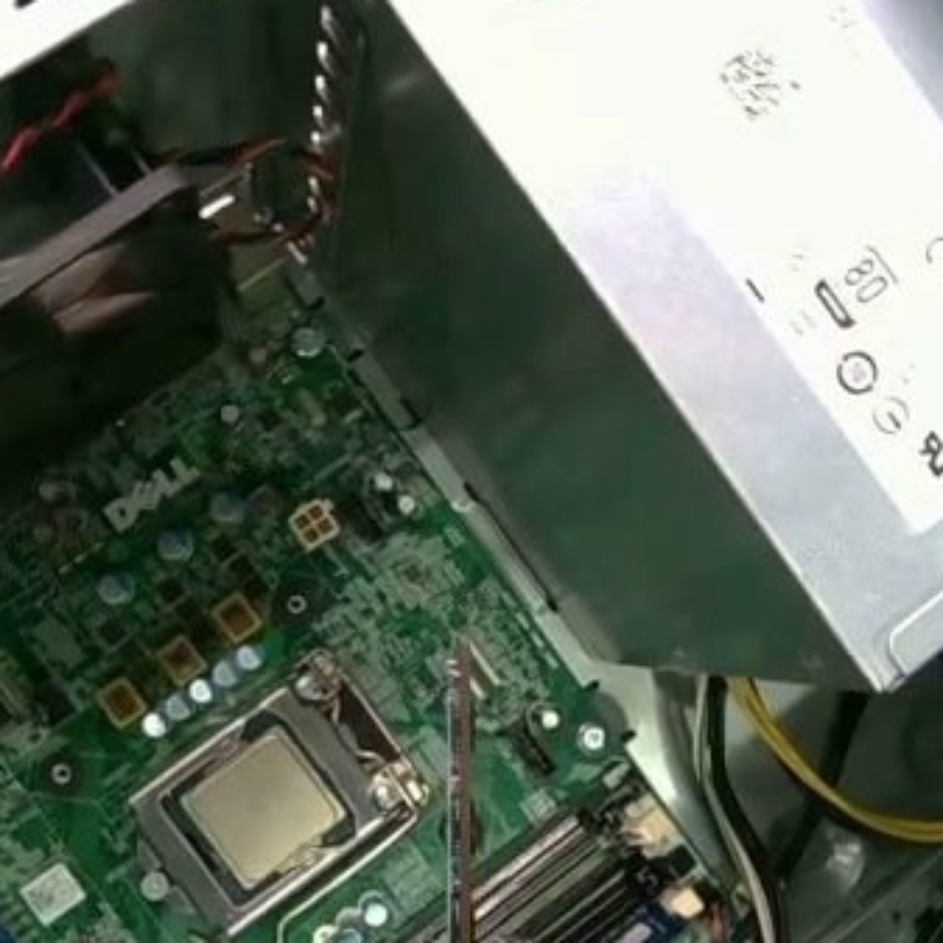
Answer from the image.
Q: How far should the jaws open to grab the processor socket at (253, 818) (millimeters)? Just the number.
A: 47
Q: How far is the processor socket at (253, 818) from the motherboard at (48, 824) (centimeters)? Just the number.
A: 5.3
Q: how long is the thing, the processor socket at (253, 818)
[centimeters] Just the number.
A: 6.7
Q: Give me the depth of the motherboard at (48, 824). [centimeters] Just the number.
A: 28.7
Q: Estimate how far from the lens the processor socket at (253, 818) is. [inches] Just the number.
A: 11.3
